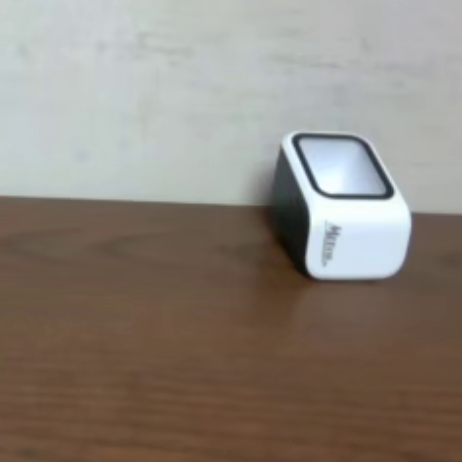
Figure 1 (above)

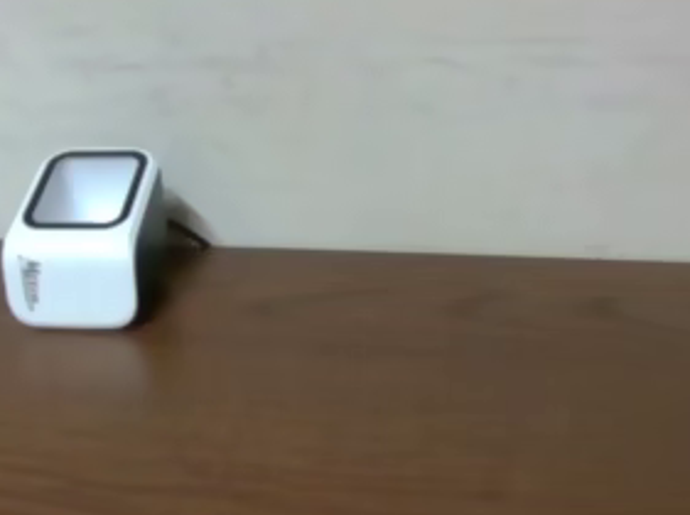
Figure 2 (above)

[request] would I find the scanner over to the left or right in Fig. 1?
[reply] right
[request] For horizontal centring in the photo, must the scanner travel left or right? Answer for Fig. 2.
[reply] right
